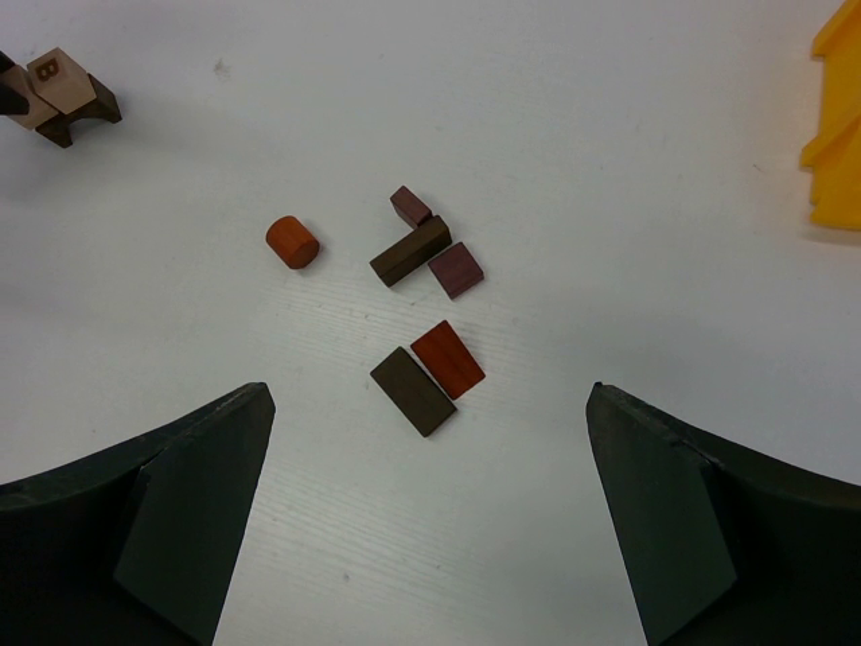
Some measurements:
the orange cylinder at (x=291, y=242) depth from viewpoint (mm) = 382
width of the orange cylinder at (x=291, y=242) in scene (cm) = 4
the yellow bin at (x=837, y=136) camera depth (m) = 0.32
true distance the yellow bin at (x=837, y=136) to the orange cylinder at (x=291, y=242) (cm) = 36
